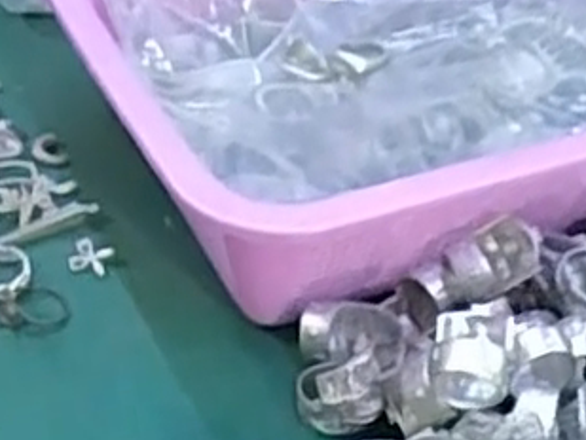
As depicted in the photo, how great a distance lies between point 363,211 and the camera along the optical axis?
1.145ft

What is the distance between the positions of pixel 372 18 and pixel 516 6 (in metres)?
0.06

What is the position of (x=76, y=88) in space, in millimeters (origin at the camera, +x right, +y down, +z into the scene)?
(-98, -60, 522)

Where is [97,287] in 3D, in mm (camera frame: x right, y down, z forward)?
(-73, 25, 429)

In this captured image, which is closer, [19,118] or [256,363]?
[256,363]

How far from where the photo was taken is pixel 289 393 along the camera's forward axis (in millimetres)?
400

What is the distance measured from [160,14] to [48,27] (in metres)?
0.10

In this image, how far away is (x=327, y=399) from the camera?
374mm

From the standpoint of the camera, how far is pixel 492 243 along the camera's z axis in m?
0.41

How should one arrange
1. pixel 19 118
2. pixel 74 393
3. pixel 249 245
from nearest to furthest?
pixel 249 245
pixel 74 393
pixel 19 118

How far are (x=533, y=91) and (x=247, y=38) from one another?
12.6 centimetres

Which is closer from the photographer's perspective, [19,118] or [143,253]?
[143,253]

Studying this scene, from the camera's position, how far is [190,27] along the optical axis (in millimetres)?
492

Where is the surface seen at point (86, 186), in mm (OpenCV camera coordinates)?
(-84, -14, 471)

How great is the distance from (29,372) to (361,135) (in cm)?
15.5

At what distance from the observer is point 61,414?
1.252ft

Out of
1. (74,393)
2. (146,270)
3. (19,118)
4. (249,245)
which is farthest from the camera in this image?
(19,118)

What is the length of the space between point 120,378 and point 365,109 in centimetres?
14.6

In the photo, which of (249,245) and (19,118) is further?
(19,118)

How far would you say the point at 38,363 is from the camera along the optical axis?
0.40 metres

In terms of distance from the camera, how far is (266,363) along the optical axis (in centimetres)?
41.4

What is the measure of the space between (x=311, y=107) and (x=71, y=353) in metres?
0.14

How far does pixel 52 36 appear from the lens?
56.0 cm
